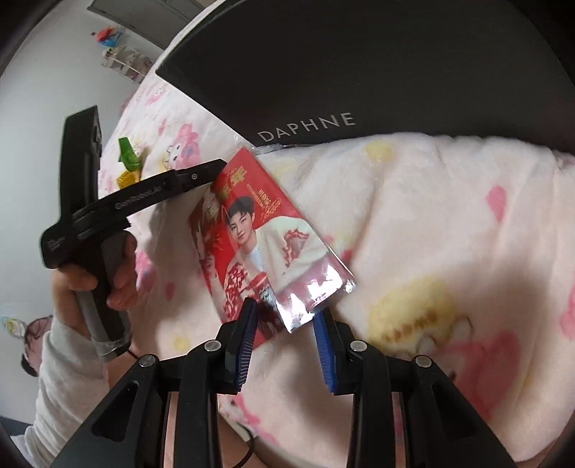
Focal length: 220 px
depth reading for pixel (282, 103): 10.9 centimetres
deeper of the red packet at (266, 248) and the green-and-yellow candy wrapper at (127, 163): the green-and-yellow candy wrapper
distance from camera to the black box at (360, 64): 7.2 centimetres
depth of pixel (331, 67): 7.8 centimetres
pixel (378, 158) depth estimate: 12.5 centimetres
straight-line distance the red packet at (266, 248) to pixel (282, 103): 9.1 centimetres
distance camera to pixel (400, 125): 10.3 centimetres
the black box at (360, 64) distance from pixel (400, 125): 4.7 centimetres
